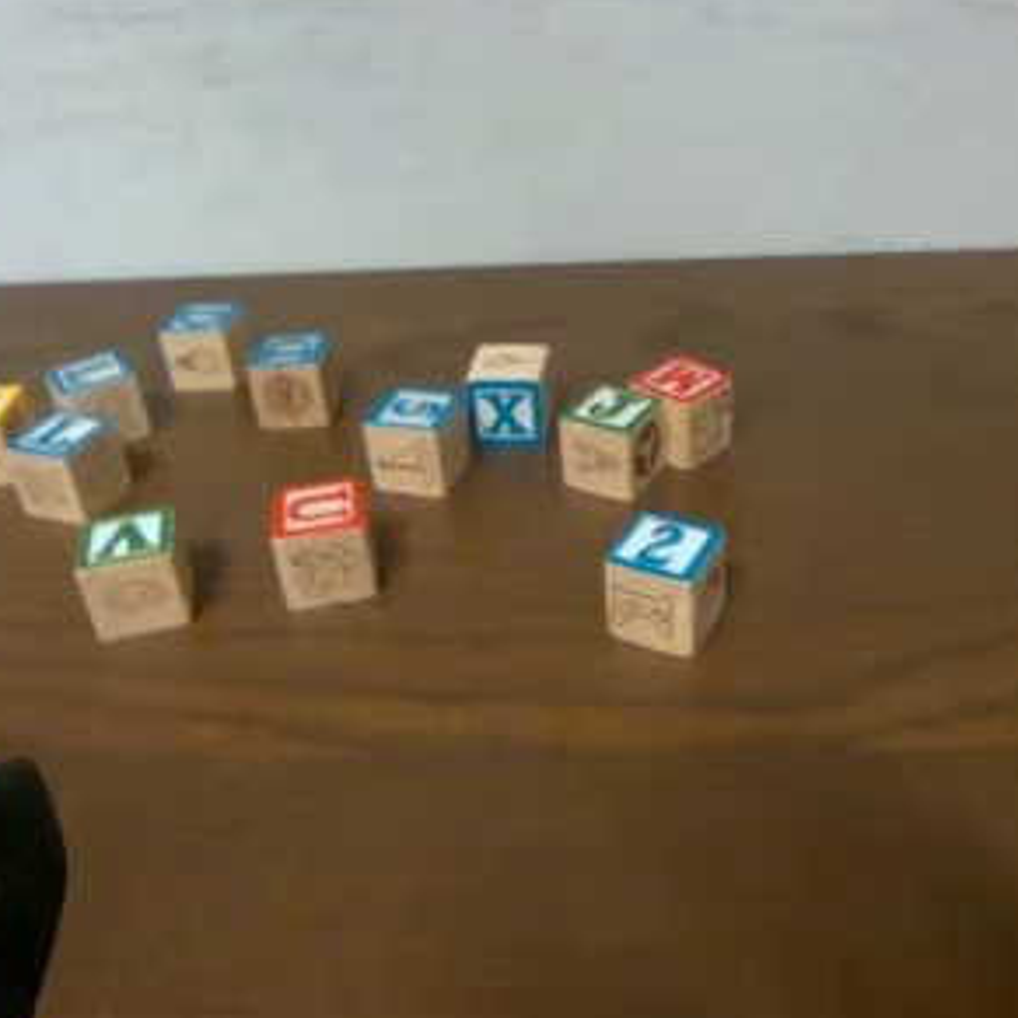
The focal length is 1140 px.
What does the cube at column 666, row 557 measure across? Answer in cm. 3.8 cm.
